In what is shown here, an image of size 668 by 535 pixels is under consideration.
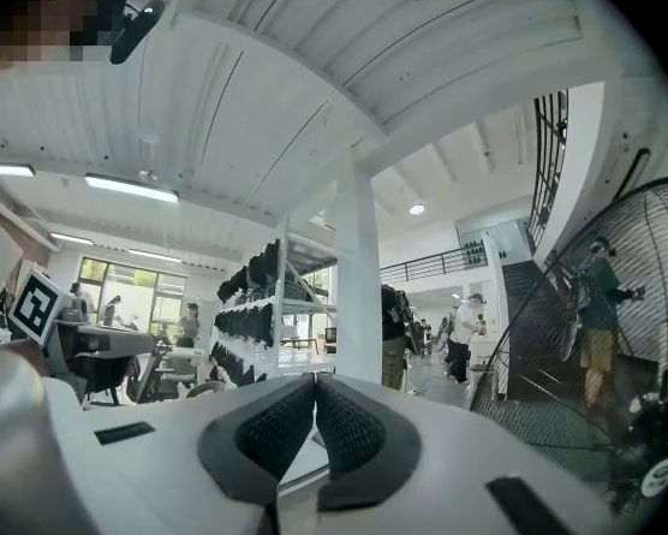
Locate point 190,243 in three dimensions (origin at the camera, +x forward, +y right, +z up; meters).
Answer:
(3.001, -2.877, 0.531)

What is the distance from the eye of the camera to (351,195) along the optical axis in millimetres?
1373

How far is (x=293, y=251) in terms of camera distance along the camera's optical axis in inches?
54.21

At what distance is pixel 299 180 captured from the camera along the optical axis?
1.90m

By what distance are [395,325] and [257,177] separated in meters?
2.38

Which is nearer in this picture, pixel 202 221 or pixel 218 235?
pixel 202 221

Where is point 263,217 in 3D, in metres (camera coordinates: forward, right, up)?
(2.352, -0.964, 0.711)

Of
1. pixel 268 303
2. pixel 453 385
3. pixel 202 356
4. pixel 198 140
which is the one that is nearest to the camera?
pixel 268 303

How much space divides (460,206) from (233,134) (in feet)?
22.83

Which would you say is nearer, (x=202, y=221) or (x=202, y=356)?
(x=202, y=356)

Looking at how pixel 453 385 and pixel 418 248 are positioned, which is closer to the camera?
pixel 453 385

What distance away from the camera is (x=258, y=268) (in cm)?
115.7

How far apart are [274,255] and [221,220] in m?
2.17

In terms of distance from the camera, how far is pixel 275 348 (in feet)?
2.93

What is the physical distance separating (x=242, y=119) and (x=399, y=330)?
2.73m

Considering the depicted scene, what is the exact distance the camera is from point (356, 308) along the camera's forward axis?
1.12m

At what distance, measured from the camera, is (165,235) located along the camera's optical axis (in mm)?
2626

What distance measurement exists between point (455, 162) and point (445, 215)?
192.4 cm

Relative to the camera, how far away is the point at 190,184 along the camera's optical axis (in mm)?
1671

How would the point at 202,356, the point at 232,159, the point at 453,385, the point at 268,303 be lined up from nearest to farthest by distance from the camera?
the point at 268,303, the point at 232,159, the point at 202,356, the point at 453,385

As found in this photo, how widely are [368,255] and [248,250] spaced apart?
314.3 cm

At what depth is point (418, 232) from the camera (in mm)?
6777

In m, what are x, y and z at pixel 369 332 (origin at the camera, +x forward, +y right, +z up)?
(1.098, 0.230, -0.410)
